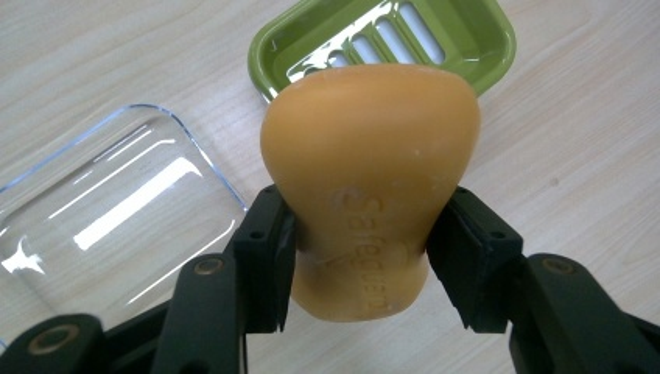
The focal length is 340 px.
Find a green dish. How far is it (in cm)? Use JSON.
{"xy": [452, 35], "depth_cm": 20.4}
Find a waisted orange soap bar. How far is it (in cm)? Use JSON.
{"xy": [369, 130], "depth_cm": 6.9}
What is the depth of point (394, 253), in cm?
9.0
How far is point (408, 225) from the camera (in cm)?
8.4
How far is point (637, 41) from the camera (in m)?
0.232
